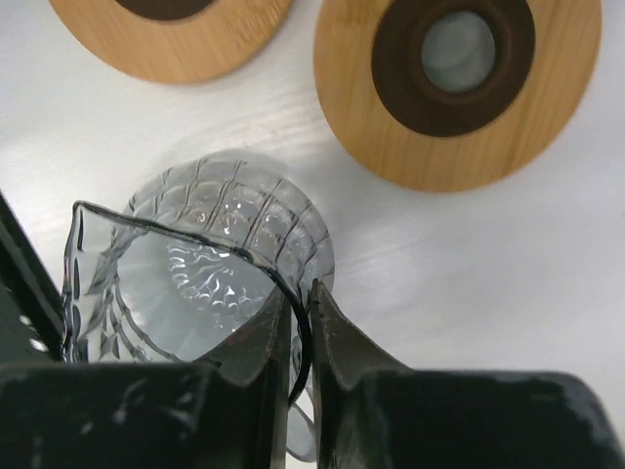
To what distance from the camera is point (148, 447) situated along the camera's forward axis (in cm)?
2.9

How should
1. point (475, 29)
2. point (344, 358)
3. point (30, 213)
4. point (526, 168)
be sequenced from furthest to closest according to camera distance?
point (30, 213) > point (526, 168) > point (475, 29) > point (344, 358)

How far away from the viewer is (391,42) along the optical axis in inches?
6.25

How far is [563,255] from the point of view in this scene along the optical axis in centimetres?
19.7

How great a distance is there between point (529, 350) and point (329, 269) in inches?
4.93

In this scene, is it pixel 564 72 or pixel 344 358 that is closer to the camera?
pixel 344 358

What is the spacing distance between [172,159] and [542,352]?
0.231m

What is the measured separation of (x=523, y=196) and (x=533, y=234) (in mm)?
21

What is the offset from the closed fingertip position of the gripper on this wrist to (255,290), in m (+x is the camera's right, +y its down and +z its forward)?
(-0.024, 0.005, 0.036)

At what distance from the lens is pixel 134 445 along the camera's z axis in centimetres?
2.9

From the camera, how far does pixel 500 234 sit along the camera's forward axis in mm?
197

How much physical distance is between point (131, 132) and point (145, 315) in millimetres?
93

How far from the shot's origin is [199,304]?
0.188 metres

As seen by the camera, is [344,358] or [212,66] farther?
[212,66]

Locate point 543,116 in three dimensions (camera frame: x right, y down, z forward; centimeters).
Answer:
(10.2, -5.3, 16.7)

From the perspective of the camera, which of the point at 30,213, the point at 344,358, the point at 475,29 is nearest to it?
the point at 344,358

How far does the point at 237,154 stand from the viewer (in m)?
0.194

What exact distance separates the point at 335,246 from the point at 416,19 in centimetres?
11.1

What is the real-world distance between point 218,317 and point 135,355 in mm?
41

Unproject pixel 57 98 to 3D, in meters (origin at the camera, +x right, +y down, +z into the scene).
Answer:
(-0.130, -0.071, 0.192)

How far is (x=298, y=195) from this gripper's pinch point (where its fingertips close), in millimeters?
62

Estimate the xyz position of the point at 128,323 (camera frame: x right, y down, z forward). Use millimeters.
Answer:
(-86, 40, 178)

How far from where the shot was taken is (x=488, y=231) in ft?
0.645

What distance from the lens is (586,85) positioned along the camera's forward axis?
0.532 ft

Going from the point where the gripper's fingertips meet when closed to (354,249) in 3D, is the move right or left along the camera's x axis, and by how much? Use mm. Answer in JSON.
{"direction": "right", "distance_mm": 26}

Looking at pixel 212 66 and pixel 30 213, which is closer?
pixel 212 66

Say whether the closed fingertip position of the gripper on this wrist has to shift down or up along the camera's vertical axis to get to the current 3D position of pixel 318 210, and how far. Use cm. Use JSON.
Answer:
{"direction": "up", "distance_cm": 3.4}
